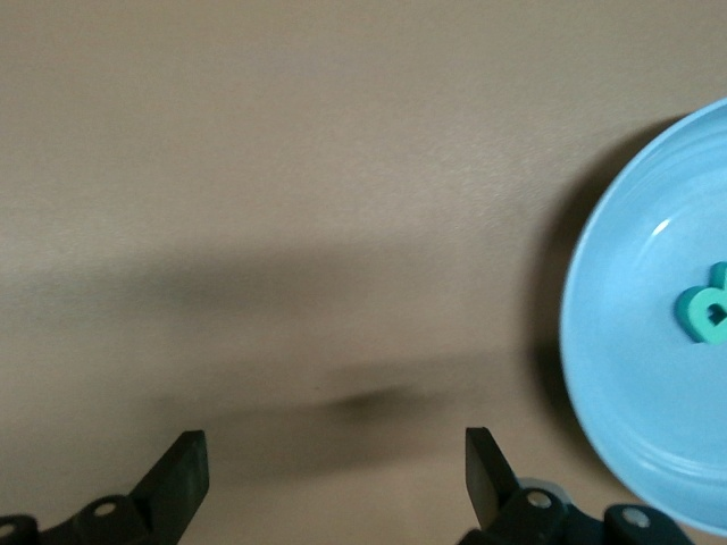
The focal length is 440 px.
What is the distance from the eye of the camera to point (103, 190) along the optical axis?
0.650 ft

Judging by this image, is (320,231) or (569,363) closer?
(569,363)

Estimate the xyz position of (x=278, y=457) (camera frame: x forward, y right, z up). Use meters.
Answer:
(0.211, -0.042, -0.088)

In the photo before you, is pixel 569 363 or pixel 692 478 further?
pixel 692 478

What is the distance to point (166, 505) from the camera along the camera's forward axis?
4.65 inches

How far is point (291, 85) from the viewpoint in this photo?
0.20 meters

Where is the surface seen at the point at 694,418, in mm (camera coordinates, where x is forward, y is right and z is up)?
(208, 157, -69)

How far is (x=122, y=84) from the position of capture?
194mm

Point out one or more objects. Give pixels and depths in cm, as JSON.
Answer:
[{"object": "blue plate", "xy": [636, 341], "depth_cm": 20.3}]

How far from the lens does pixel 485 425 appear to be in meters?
0.21

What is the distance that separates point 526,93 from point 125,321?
0.697ft

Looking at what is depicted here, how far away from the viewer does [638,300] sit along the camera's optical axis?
201 mm

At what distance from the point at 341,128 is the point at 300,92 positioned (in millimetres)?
24

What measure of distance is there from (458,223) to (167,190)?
133 millimetres

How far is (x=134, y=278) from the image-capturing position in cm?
20.2

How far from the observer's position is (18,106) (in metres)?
0.19

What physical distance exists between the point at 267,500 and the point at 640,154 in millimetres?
226
